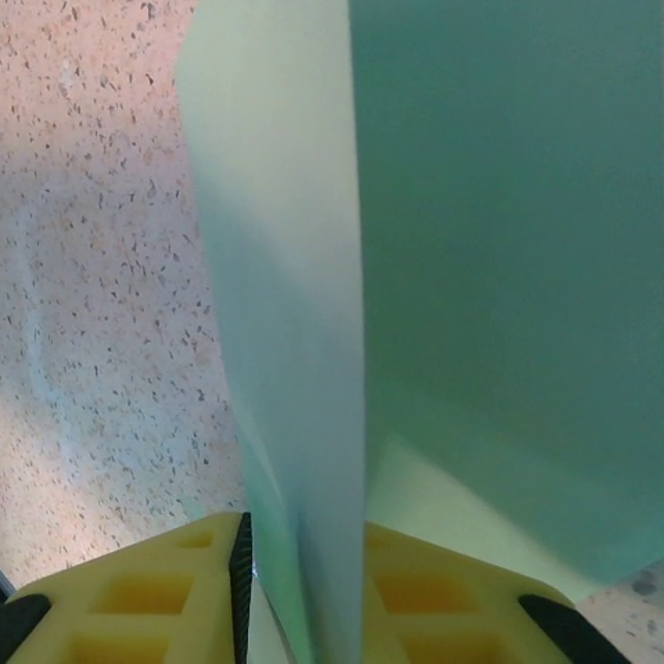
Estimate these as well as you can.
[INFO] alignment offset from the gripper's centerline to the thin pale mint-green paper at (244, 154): 0.7 cm left, 5.8 cm up
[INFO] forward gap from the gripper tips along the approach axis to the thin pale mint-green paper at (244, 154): 3.9 cm
